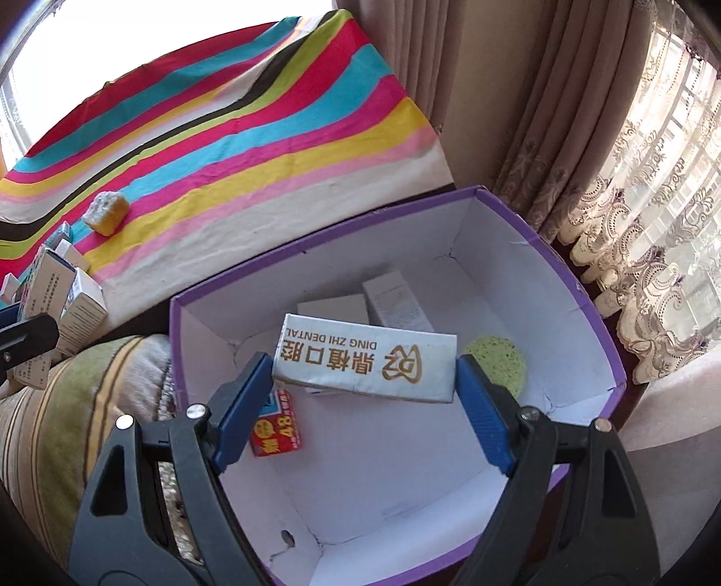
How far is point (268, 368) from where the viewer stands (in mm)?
107

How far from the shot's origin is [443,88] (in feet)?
1.72

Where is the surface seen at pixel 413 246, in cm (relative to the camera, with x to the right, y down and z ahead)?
(5.1, -3.5, 28.3)

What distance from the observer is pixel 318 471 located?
20.9 centimetres

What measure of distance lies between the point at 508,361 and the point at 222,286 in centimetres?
27.6

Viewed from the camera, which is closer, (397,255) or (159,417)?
(159,417)

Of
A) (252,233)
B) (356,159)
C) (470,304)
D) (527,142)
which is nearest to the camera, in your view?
(252,233)

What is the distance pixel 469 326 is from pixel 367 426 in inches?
6.01

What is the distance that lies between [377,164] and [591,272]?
0.93 m

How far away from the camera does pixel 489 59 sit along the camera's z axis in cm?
48.3

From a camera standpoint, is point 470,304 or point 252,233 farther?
point 470,304

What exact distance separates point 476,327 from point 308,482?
9.35 inches

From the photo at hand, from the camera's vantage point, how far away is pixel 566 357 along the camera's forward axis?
0.21 meters

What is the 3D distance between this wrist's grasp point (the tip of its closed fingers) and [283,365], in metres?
0.04

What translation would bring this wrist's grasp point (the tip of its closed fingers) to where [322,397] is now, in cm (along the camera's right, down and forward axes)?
(-4.1, 7.5, 11.6)

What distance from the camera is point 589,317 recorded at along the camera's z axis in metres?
0.18

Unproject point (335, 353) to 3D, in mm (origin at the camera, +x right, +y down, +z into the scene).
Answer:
(-12, 31, 114)

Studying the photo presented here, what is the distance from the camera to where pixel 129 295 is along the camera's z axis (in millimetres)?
179

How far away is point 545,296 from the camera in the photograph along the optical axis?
0.742 ft

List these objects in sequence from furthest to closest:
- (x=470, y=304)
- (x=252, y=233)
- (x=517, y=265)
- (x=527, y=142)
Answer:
(x=527, y=142), (x=470, y=304), (x=517, y=265), (x=252, y=233)

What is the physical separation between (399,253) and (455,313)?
9.3 cm

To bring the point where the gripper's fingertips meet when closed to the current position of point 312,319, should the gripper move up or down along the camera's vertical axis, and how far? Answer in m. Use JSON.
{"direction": "up", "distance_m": 0.019}

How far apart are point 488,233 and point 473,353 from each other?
123mm

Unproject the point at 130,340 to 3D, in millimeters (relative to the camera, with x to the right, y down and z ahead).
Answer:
(-187, 48, 159)

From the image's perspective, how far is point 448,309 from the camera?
299 millimetres

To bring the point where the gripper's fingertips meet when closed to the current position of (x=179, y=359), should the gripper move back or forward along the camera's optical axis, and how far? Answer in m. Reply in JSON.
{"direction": "forward", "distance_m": 0.026}

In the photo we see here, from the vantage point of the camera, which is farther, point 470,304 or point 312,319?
point 470,304
